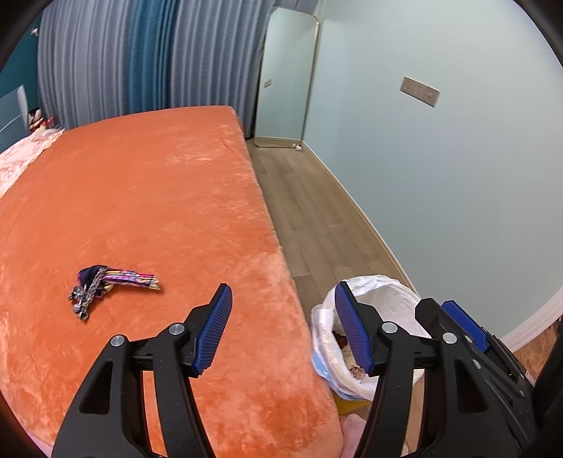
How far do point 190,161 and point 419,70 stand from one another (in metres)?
1.186

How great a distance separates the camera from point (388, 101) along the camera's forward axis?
3.265 feet

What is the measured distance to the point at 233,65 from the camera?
1451 mm

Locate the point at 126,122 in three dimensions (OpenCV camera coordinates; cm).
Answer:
(-97.1, -66.2, 97.1)

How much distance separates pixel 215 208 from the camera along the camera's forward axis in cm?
54.3

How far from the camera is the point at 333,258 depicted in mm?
1156

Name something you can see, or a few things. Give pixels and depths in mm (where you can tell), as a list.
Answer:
- wood floor [317, 218]: 1365 mm
- white liner [373, 292]: 428 mm
- orange bed [148, 197]: 532 mm
- tall mirror [285, 81]

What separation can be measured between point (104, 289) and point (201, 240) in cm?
24.6

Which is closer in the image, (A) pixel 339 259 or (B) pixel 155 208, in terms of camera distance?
(B) pixel 155 208

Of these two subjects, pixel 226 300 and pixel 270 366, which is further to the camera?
pixel 270 366

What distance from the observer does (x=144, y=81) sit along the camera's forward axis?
125.5 centimetres

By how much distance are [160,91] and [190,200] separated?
1590 millimetres

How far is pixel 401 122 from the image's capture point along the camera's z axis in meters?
0.952

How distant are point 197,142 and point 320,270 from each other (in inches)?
33.14

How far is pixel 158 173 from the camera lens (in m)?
0.620

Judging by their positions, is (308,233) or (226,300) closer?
(226,300)

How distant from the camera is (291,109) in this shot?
1920 mm

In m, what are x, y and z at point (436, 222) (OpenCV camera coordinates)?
(0.738, -0.031, 0.850)
